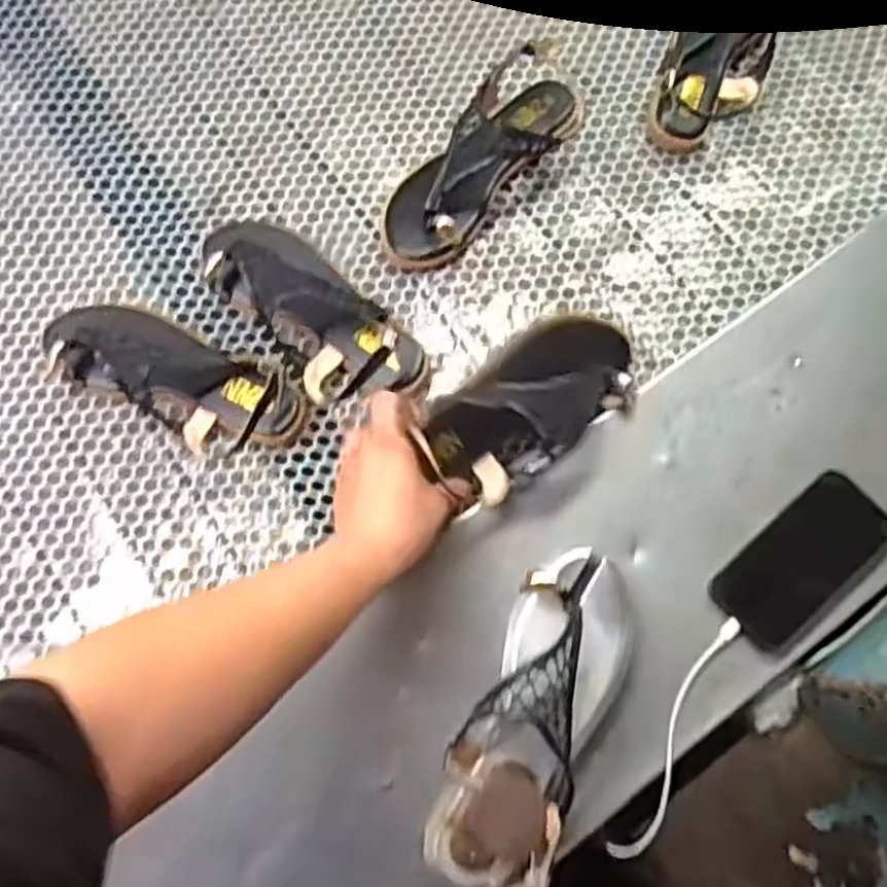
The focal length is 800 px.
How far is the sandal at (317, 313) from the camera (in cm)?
68.7
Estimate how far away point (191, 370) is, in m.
0.63
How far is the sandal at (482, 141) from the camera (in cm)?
73.7
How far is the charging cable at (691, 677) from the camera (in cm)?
59.4
